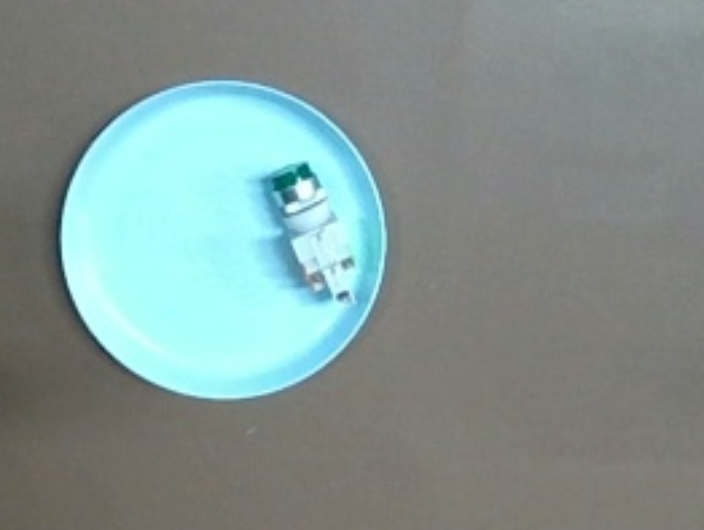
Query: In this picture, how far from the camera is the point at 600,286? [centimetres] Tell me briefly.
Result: Approximately 63 cm.
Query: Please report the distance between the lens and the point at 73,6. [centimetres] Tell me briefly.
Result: The depth is 57 cm.
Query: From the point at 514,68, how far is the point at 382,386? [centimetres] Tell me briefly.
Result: The distance is about 20 cm.
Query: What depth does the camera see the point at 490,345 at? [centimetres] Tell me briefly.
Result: The camera is 63 cm from the point at 490,345.
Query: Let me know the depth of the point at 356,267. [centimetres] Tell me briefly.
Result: Somewhere near 60 cm.
